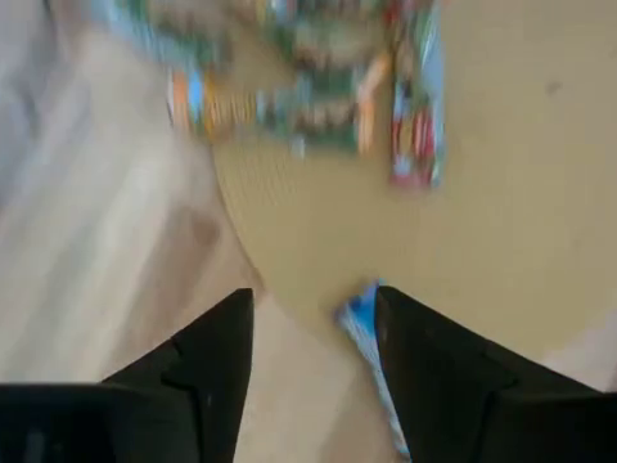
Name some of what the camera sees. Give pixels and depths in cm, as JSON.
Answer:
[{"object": "blue bar", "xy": [359, 318], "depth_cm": 28.1}]

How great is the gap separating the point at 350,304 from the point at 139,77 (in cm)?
20.2

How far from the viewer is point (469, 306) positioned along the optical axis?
322 millimetres

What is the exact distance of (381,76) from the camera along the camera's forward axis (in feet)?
0.966

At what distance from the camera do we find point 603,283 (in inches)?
13.79

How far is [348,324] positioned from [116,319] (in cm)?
15.4

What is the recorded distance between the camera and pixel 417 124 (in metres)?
0.280

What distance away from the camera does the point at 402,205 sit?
0.304 meters

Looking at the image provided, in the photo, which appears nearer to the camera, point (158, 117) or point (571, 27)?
point (158, 117)

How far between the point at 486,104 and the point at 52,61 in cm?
29.7

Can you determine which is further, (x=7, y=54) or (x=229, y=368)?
(x=7, y=54)

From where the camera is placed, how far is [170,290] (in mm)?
270

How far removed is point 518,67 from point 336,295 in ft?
0.712

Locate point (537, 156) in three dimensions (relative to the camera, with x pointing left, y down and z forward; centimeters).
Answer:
(-17.4, -5.7, 32.9)

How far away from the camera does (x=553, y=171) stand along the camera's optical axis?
332mm

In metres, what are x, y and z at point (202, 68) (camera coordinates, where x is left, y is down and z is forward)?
(0.069, -0.106, 0.267)

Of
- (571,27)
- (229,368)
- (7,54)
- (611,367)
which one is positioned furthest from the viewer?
(611,367)

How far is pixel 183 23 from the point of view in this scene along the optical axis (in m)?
0.263
